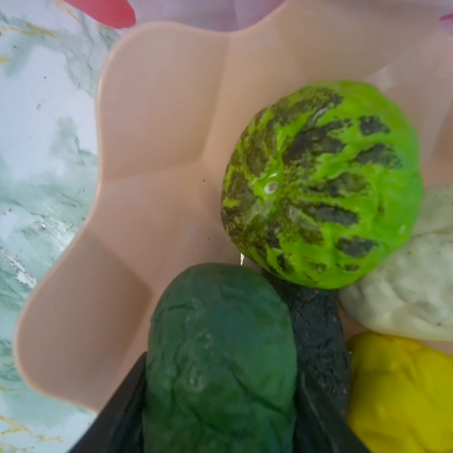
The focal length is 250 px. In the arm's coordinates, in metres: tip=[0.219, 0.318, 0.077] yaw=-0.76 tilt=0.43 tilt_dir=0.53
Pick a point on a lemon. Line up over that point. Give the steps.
Lemon: pixel (420, 396)
Going straight down, the gripper lands at: (210, 366)
Gap right in the picture ≈ 0.082 m
Gap up in the picture ≈ -0.013 m
Picture right, in the arm's axes = (cos(yaw), sin(yaw)) = (cos(-0.76), sin(-0.76)) = (0.725, -0.689)
Picture up, in the arm's axes = (-sin(yaw), cos(yaw)) = (0.689, 0.725)
Move = gap right · picture right + gap up · picture up = 0.082 · (0.725, -0.689) + (-0.013) · (0.689, 0.725) = (0.050, -0.066) m
Goal = tip + move = (0.219, 0.318) + (0.050, -0.066) = (0.269, 0.252) m
Distance to move = √(0.050² + (-0.066)²) = 0.083 m
Already lined up (within 0.02 m)? 0.083 ≥ 0.02, so no
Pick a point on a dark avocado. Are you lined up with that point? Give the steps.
Dark avocado: pixel (220, 361)
Going straight down, the gripper lands at: (210, 366)
Gap right in the picture ≈ -0.002 m
Gap up in the picture ≈ 0.018 m
Picture right, in the arm's axes = (cos(yaw), sin(yaw)) = (cos(-0.76), sin(-0.76)) = (0.725, -0.689)
Picture up, in the arm's axes = (-sin(yaw), cos(yaw)) = (0.689, 0.725)
Move = gap right · picture right + gap up · picture up = -0.002 · (0.725, -0.689) + 0.018 · (0.689, 0.725) = (0.011, 0.014) m
Goal = tip + move = (0.219, 0.318) + (0.011, 0.014) = (0.230, 0.332) m
Distance to move = √(0.011² + 0.014²) = 0.018 m
Lined up (within 0.02 m)? 0.018 < 0.02, so yes
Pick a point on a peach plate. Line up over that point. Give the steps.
Peach plate: pixel (166, 117)
Going straight down, the gripper lands at: (210, 366)
Gap right in the picture ≈ -0.017 m
Gap up in the picture ≈ 0.087 m
Picture right, in the arm's axes = (cos(yaw), sin(yaw)) = (cos(-0.76), sin(-0.76)) = (0.725, -0.689)
Picture up, in the arm's axes = (-sin(yaw), cos(yaw)) = (0.689, 0.725)
Move = gap right · picture right + gap up · picture up = -0.017 · (0.725, -0.689) + 0.087 · (0.689, 0.725) = (0.048, 0.075) m
Goal = tip + move = (0.219, 0.318) + (0.048, 0.075) = (0.267, 0.393) m
Distance to move = √(0.048² + 0.075²) = 0.089 m
Already lined up (within 0.02 m)? 0.089 ≥ 0.02, so no
